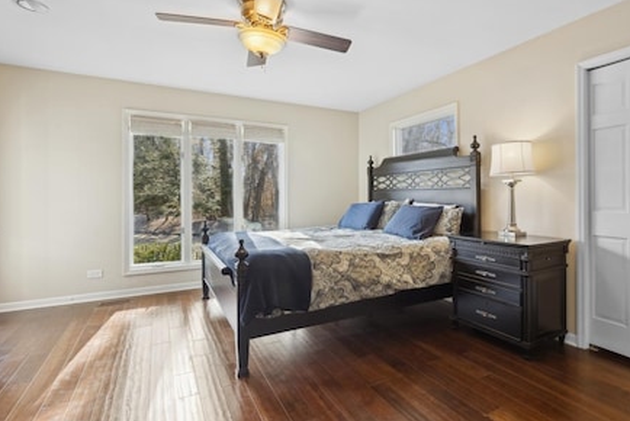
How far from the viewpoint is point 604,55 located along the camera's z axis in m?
2.32

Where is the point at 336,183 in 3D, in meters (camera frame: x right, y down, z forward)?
(0.39, -0.44, 5.72)

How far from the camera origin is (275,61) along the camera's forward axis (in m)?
3.77

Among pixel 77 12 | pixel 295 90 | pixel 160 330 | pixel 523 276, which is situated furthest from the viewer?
pixel 295 90

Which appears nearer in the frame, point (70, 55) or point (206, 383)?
point (206, 383)

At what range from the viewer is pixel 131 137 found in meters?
4.69

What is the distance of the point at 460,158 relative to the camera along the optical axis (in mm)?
3648

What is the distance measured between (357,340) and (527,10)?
9.61 feet

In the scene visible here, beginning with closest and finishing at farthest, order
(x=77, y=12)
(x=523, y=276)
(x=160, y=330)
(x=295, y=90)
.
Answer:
(x=523, y=276)
(x=77, y=12)
(x=160, y=330)
(x=295, y=90)

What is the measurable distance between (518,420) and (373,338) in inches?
53.4

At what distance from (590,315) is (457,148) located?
6.54ft

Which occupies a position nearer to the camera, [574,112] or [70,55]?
[574,112]

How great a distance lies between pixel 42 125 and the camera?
172 inches

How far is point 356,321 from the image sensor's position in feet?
11.5

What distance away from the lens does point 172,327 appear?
354 centimetres

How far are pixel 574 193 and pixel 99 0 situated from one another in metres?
3.81

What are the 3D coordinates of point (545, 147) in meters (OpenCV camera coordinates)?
(1.99, -0.54, 2.81)

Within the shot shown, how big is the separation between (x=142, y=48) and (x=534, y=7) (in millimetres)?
3405

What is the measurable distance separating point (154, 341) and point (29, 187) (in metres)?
2.47

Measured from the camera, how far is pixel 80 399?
2390mm

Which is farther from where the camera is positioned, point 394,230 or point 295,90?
point 295,90

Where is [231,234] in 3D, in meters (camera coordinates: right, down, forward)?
(-0.83, 0.24, 3.97)

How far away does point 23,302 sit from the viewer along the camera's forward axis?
14.3 ft
